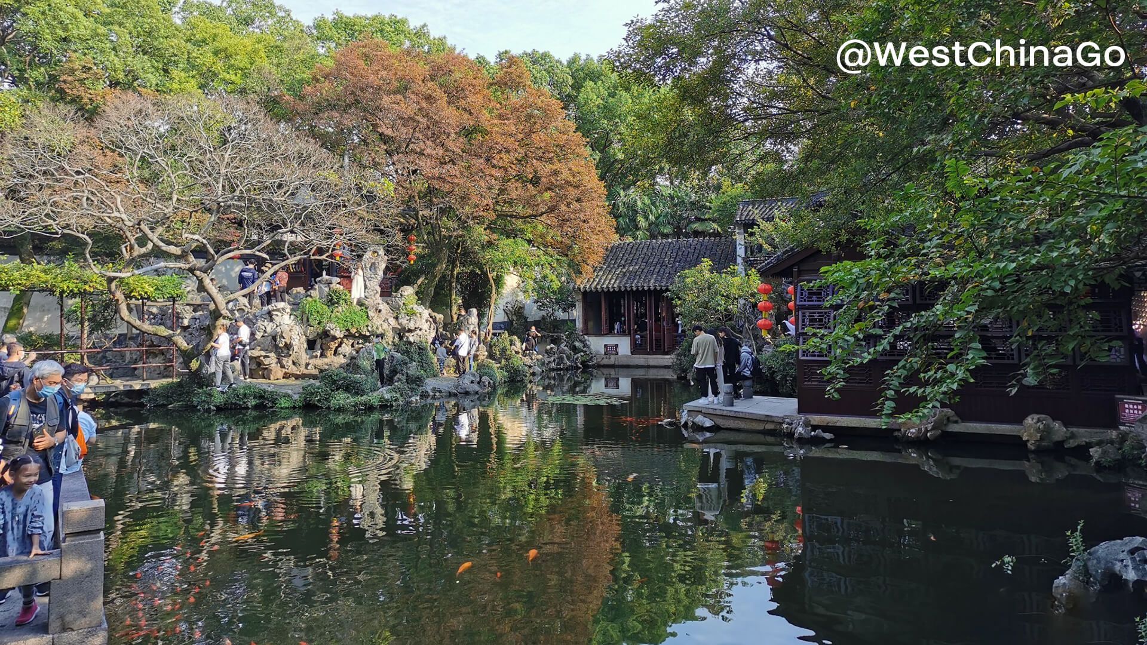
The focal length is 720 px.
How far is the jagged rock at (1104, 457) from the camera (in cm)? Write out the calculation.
Endpoints: (1089, 455), (1122, 455)
Physical span ≈ 36.7 cm
Span in the image = 1122 − 1089 = 33 px
Depth = focal length × physical span / span in the image = 720 × 36.7 / 33 = 800.7 cm
